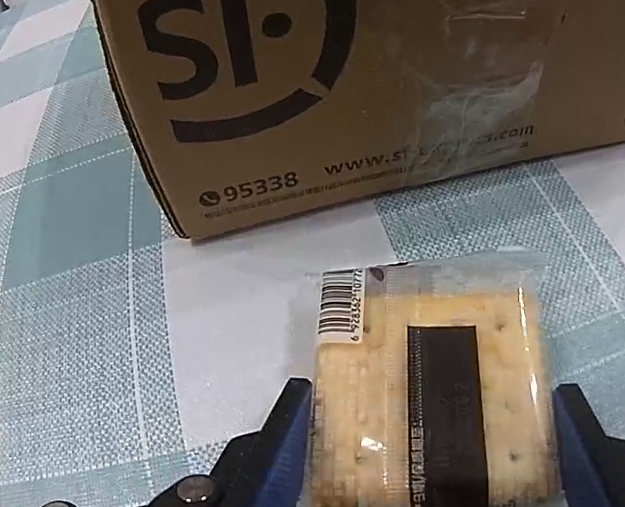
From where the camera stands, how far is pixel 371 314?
0.15 m

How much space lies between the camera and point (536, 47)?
6.23 inches

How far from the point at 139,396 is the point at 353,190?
115 mm

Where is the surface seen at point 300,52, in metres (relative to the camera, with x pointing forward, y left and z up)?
(0.143, 0.006, 0.060)

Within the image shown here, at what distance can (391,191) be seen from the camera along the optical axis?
0.20 m

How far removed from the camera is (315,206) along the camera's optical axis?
200 mm

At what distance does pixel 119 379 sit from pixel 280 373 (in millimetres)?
68

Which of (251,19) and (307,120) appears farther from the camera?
(307,120)

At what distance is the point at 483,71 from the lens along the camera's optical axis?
0.535 feet

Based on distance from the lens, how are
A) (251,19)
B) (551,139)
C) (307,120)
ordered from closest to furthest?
(251,19) < (307,120) < (551,139)

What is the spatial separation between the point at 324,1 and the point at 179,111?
0.178ft

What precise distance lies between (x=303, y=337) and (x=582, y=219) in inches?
4.88

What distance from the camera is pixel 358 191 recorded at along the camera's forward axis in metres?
0.20

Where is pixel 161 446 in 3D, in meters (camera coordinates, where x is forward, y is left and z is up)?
(0.166, 0.056, -0.067)

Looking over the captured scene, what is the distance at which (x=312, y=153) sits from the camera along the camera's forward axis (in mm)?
177

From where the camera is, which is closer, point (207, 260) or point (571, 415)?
point (571, 415)

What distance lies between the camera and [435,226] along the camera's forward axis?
0.19 meters

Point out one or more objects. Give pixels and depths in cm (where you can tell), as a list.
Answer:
- cardboard box (382,76): 15.7 cm
- clear-wrapped cracker pack (431,404)
